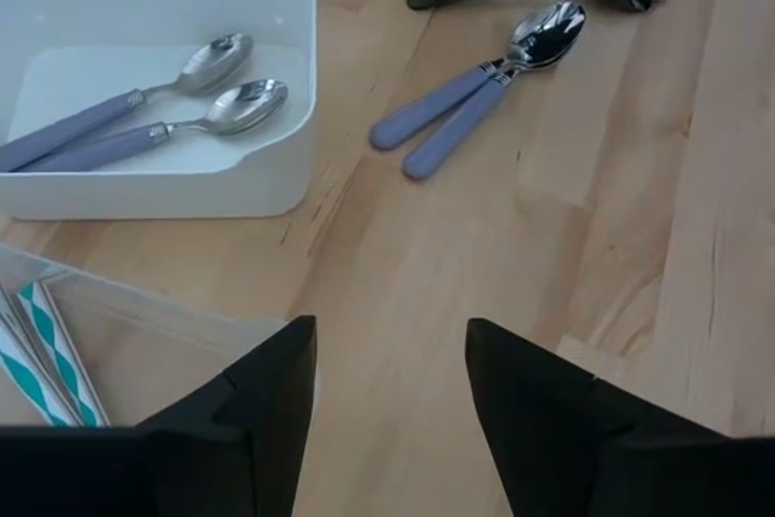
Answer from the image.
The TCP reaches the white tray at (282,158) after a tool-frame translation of 43 mm to the left, 29 mm up and 110 mm forward.
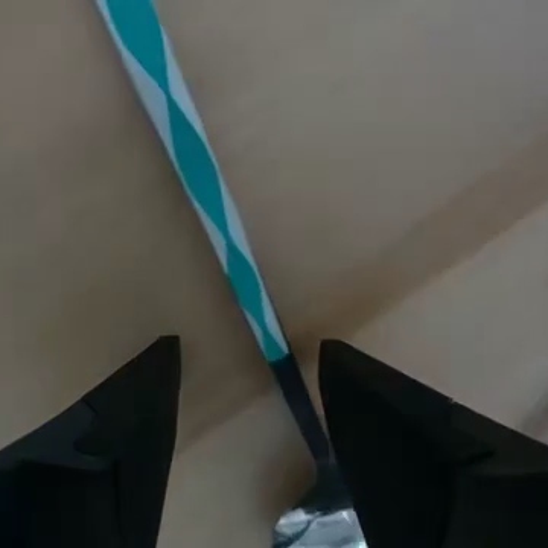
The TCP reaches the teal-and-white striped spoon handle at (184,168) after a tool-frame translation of 15 mm to the left, 42 mm up and 3 mm forward.
